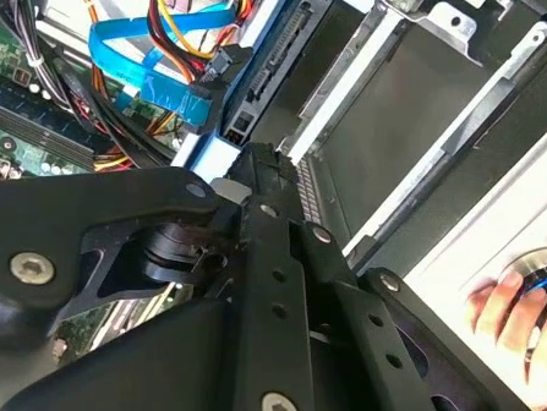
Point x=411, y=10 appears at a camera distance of 17.3 centimeters.
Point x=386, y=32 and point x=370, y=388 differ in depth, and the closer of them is point x=370, y=388.
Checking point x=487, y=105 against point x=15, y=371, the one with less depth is point x=15, y=371.
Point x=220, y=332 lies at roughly 8.0 centimeters from the camera.
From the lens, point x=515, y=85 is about 17.0 centimeters away.
